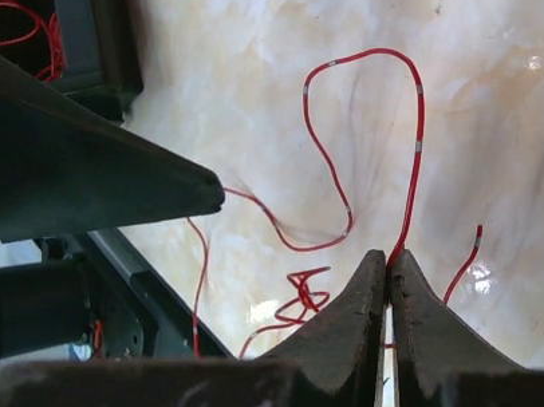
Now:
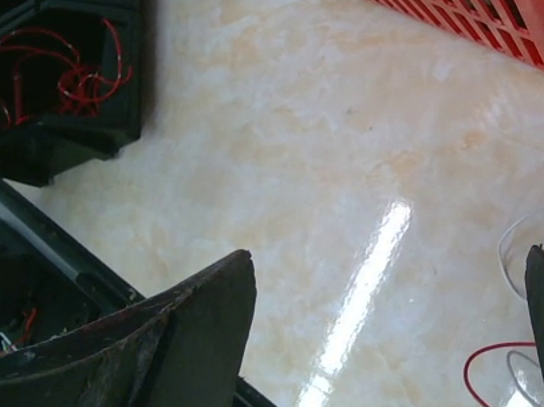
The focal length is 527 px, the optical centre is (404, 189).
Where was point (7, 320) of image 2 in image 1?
[79, 334]
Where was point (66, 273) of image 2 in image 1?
[121, 274]
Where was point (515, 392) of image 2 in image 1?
out of view
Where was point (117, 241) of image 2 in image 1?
[153, 235]
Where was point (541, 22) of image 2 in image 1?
out of view
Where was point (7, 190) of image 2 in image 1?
hidden
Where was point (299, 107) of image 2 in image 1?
out of view
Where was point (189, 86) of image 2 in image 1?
out of view
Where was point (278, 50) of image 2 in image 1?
out of view
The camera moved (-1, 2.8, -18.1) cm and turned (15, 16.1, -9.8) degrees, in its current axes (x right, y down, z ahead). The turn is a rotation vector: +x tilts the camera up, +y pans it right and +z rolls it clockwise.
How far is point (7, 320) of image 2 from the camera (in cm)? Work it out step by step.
Match in image 1: (79, 334)
Lens distortion: too large to triangulate
Depth ≈ 43.5 cm
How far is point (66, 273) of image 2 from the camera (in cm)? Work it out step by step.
Match in image 1: (121, 274)
Lens distortion: small
Corrected for the turn = (121, 274) rotated by (-15, -16.1, 9.8) degrees = (-177, 383)
Parallax in x = -177 - 66 = -243 px
Pixels from centre = -177 - 404 = -581 px
Depth = (focal length * move right - pixels from centre * move ahead) / parallax = (527 * (-1) - (-581) * (-18.1)) / (-243) = (-527 - 10516.1) / (-243) = -11043.1 / (-243) = 45.4 cm
